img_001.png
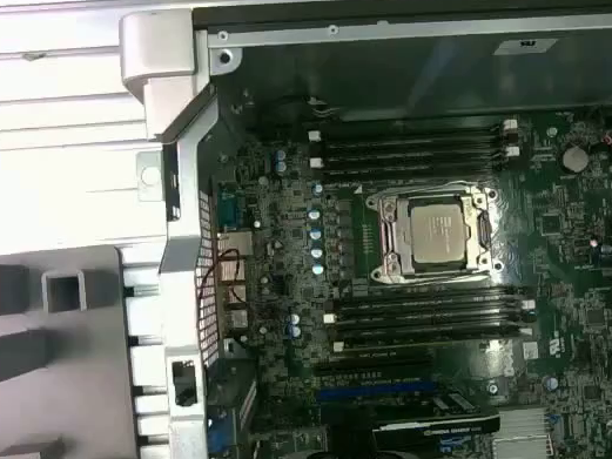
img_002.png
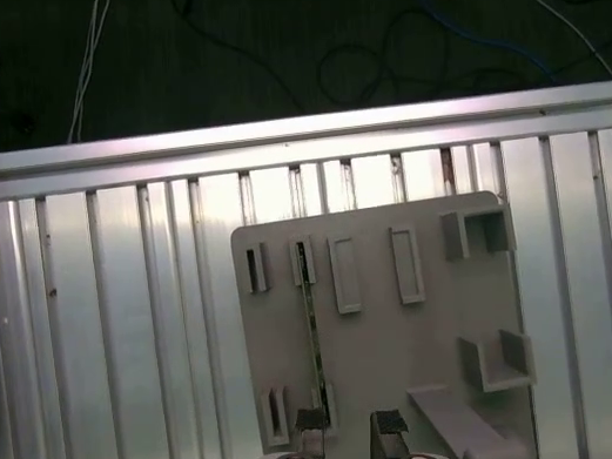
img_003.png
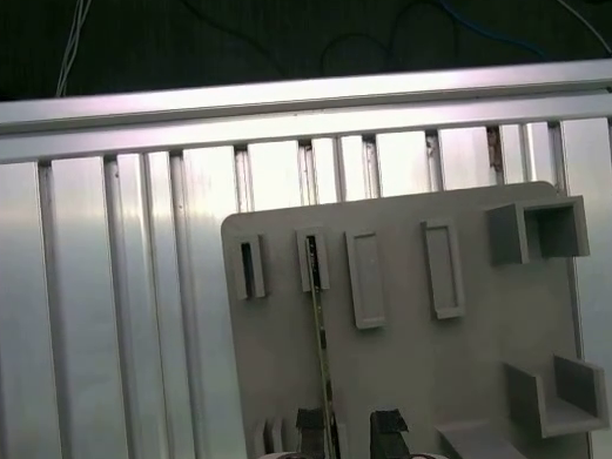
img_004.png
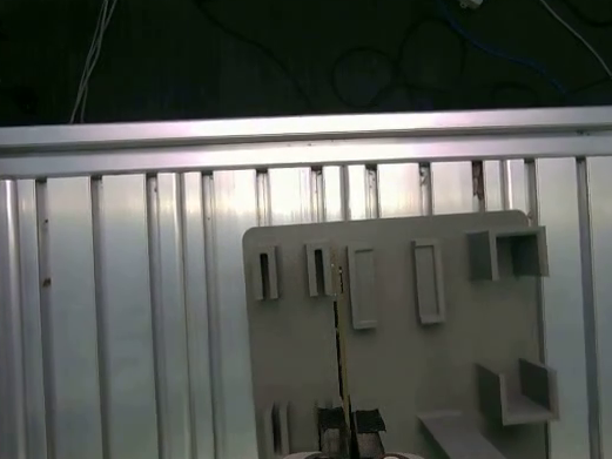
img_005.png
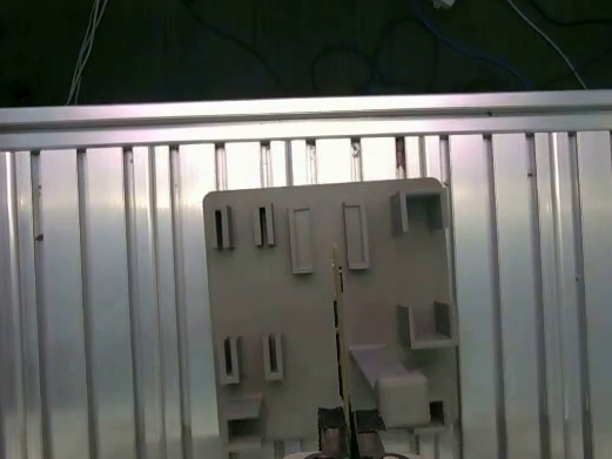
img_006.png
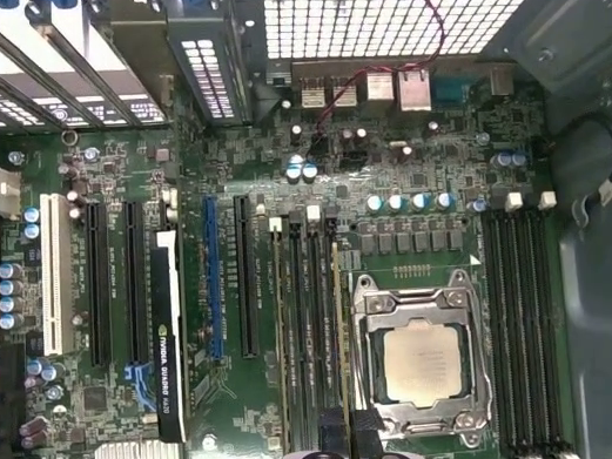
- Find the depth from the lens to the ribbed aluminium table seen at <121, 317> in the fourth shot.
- Depth: 33.5 centimeters.
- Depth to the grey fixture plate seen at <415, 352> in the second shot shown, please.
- The depth is 34.6 centimeters.
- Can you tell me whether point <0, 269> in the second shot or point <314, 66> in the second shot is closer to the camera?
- Point <0, 269> in the second shot, it seems.
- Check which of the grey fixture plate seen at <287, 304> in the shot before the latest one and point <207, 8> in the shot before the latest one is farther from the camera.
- Point <207, 8> in the shot before the latest one is further away.
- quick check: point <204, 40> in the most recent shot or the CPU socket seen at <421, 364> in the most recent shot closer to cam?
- Point <204, 40> in the most recent shot is closer to the camera.
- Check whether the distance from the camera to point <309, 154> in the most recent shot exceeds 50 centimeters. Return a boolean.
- false
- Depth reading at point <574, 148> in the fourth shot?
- Roughly 34.4 centimeters.
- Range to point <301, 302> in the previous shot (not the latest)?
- It's about 39.7 centimeters away.
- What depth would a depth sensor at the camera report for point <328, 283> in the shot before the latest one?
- I'd estimate 39.6 centimeters.
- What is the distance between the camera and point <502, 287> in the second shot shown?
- I'd say 34.9 centimeters.
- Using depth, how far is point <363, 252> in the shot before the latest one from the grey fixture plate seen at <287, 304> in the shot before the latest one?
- 7.9 centimeters
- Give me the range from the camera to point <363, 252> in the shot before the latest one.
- Looks like 39.0 centimeters.
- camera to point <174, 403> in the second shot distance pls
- It's roughly 35.5 centimeters from the lens.
